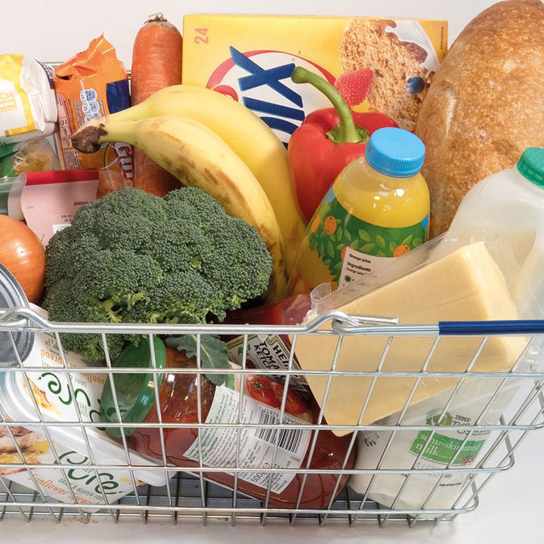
Tell me how wide the ketchup bottle at pixel (227, 440) is. Give it in cm. Tell me briefly. -> The real-world width of the ketchup bottle at pixel (227, 440) is close to 6.5 centimeters.
